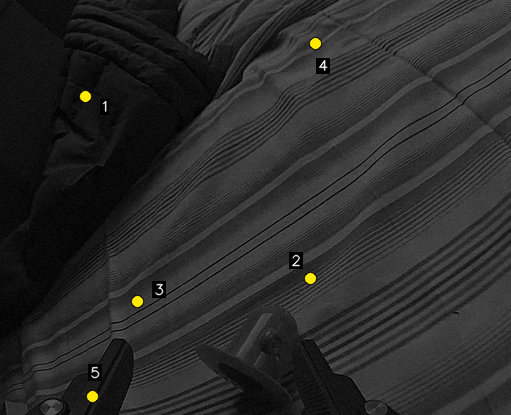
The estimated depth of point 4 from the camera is 11.2 in.
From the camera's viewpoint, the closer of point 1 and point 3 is point 3.
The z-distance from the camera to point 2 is 7.1 in.
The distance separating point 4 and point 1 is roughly 10.9 in.
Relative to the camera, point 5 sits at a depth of 2.7 in.
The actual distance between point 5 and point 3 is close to 7.1 in.
